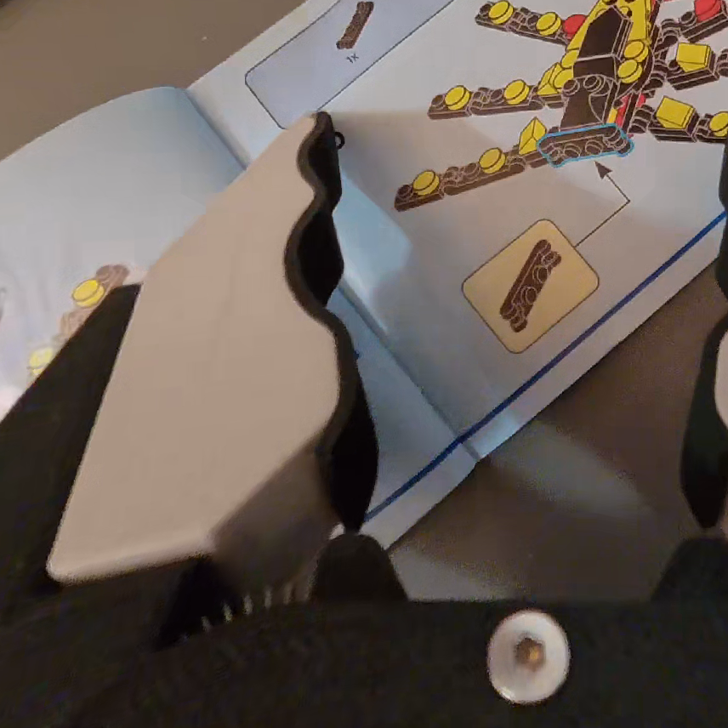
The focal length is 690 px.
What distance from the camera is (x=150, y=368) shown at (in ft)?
0.291

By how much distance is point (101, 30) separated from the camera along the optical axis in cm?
16.0

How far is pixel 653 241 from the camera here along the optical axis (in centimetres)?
13.4

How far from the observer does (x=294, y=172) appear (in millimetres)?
114

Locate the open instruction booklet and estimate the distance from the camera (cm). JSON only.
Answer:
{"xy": [545, 47], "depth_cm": 13.5}

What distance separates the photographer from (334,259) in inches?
4.42

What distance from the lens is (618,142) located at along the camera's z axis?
134 millimetres

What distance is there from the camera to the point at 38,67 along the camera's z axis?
16.4 cm
